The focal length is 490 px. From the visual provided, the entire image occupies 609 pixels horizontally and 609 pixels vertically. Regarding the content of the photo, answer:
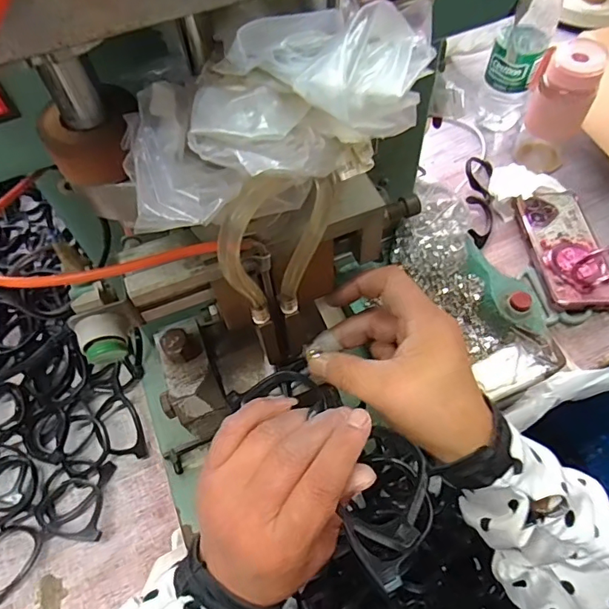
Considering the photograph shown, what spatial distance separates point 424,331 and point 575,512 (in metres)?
0.142

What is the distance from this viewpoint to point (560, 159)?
2.077 ft

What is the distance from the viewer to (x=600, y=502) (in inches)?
11.48

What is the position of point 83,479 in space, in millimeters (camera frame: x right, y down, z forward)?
(-205, 162, 458)

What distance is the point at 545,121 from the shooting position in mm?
602

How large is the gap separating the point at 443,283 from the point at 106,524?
15.12 inches

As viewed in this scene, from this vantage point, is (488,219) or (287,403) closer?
(287,403)

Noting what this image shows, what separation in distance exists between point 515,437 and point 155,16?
0.263 metres

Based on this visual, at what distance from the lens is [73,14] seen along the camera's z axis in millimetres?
113

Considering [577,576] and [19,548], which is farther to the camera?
[19,548]

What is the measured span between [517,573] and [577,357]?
0.920 feet

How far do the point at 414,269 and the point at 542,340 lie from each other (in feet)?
0.433

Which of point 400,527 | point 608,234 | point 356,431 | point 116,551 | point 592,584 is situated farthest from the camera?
point 608,234

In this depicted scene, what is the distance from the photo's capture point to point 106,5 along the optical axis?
11.4 centimetres

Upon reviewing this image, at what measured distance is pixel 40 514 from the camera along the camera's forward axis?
437 millimetres

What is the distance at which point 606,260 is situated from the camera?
54.0 cm

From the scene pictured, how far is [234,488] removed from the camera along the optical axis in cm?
24.2

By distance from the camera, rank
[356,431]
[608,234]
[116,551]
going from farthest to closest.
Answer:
[608,234] > [116,551] > [356,431]

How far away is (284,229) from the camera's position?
8.77 inches

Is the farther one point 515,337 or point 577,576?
point 515,337

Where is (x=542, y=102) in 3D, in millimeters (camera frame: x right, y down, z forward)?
(289, -246, 581)

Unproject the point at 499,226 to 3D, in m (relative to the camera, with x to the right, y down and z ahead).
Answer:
(0.244, -0.098, 0.601)

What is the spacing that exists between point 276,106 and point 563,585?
0.309 m
